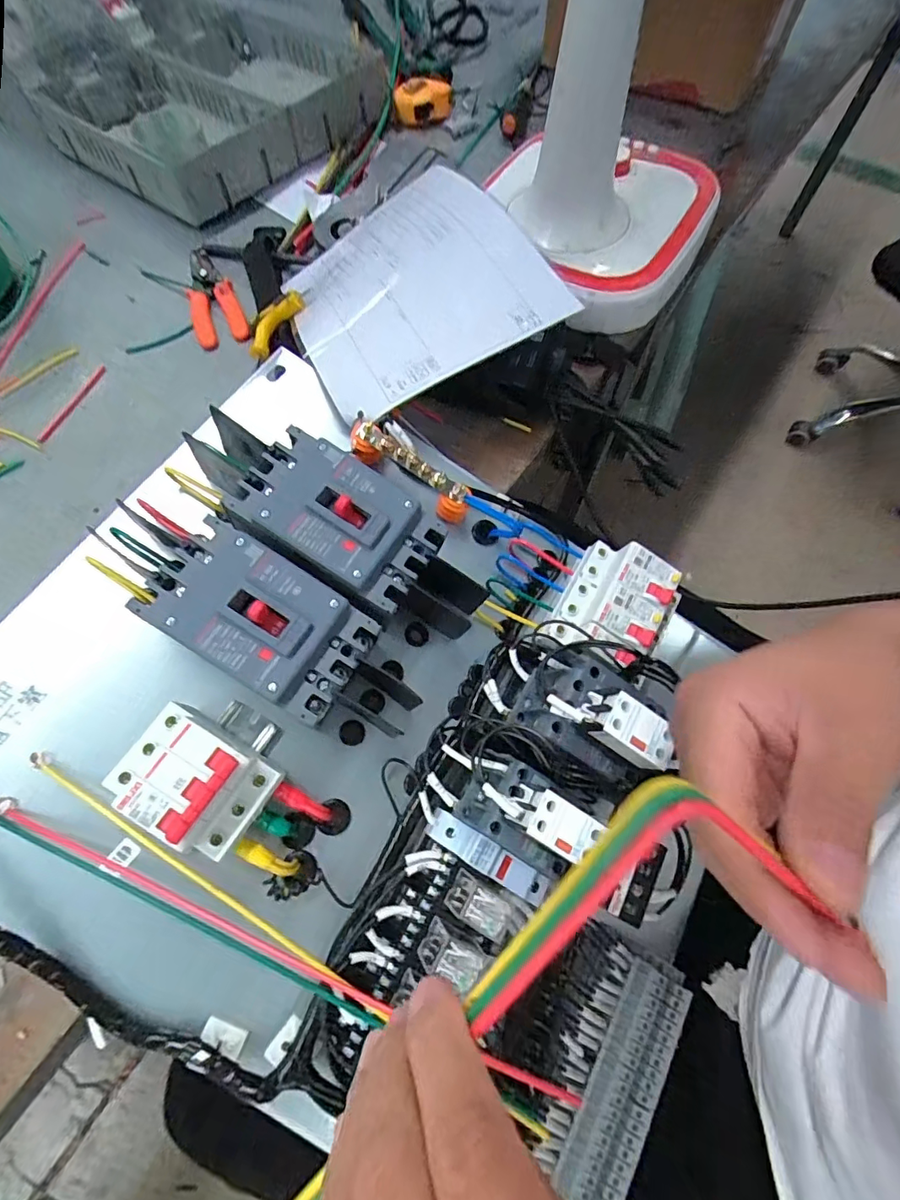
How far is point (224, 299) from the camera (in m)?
0.546
